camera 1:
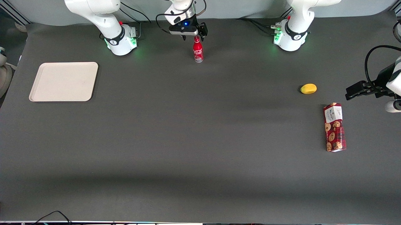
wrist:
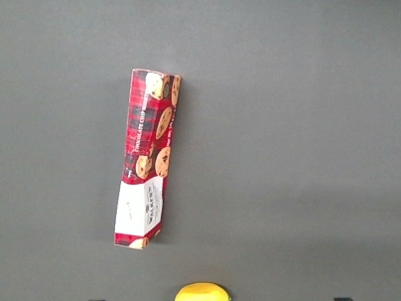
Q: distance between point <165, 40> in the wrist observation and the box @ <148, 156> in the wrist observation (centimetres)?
16.5
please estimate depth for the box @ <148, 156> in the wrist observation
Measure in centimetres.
50.6
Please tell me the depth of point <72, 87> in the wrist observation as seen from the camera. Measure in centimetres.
56.8
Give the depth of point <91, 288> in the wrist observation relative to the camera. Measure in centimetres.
62.2
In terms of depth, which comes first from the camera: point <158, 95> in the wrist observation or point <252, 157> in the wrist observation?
point <158, 95> in the wrist observation
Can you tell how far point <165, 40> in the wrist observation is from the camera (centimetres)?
54.7
